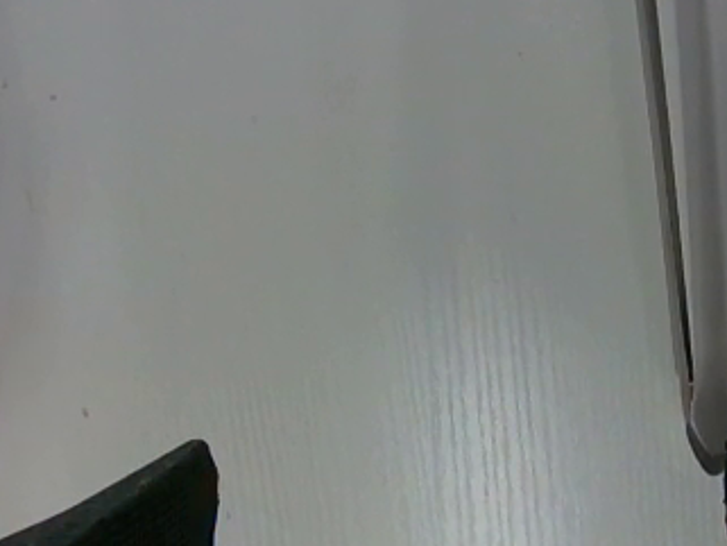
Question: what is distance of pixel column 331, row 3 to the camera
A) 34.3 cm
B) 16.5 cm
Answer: A) 34.3 cm

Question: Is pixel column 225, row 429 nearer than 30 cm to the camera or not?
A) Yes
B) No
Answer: B) No

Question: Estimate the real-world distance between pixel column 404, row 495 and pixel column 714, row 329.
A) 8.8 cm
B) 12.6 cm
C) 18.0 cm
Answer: B) 12.6 cm

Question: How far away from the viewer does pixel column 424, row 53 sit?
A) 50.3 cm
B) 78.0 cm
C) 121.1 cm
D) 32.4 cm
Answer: D) 32.4 cm

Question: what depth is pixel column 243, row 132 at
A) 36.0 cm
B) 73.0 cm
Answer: A) 36.0 cm

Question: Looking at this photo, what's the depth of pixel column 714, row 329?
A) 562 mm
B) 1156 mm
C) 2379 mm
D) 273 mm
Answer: D) 273 mm

